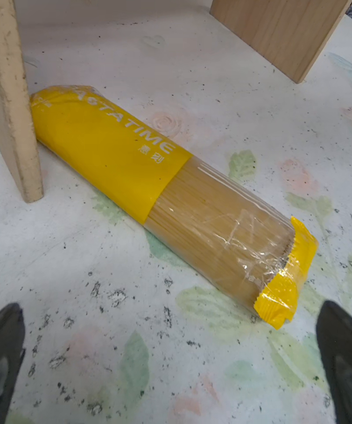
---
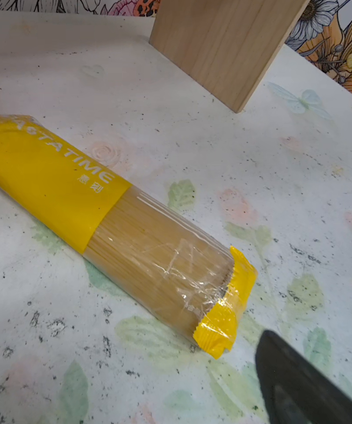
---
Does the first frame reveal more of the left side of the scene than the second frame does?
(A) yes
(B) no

A

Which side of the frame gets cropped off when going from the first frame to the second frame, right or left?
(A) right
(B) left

B

